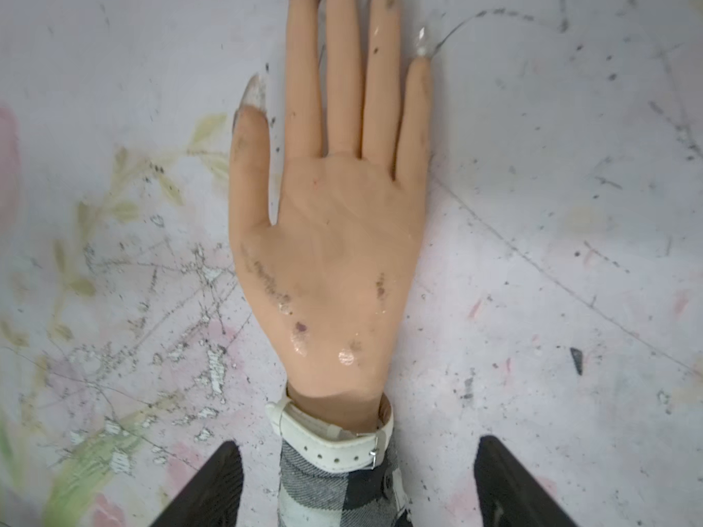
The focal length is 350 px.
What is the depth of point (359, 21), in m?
0.15
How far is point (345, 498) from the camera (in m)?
0.16
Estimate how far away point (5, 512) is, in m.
0.38
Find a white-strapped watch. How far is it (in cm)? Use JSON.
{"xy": [340, 451], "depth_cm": 15.1}
